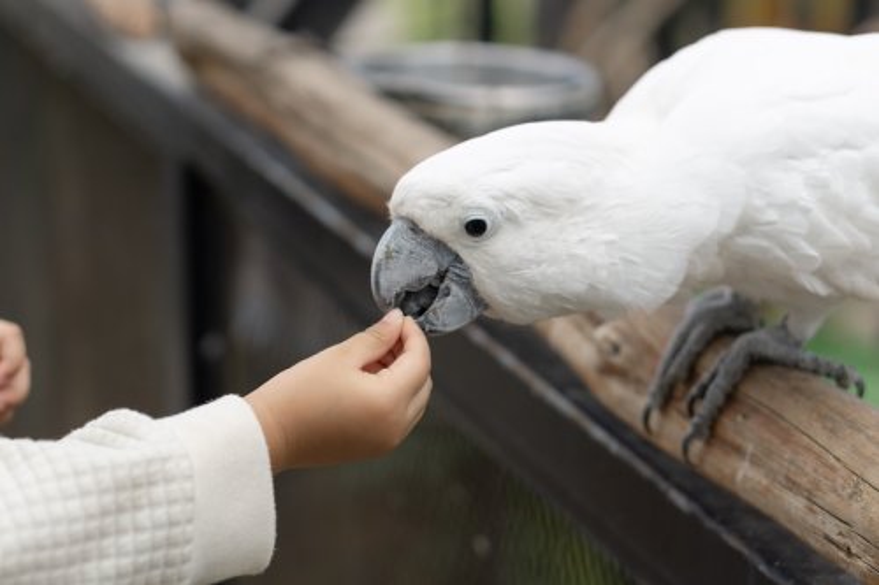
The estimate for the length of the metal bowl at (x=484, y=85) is 0.6 ft.
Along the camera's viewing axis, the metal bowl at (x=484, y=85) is 5.0 ft out.
